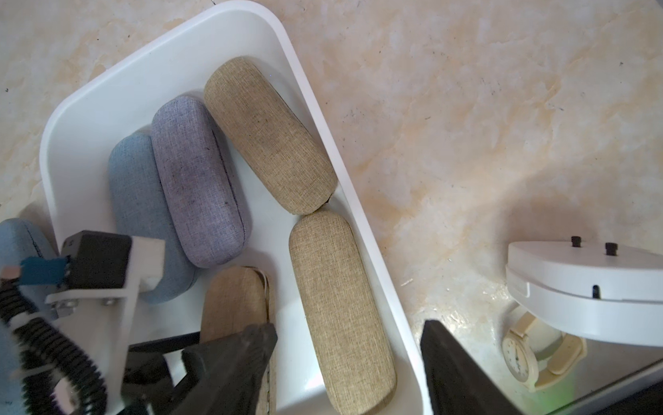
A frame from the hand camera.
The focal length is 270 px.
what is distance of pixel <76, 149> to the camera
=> 0.264m
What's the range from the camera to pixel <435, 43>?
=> 0.262m
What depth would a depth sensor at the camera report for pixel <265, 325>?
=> 0.226m
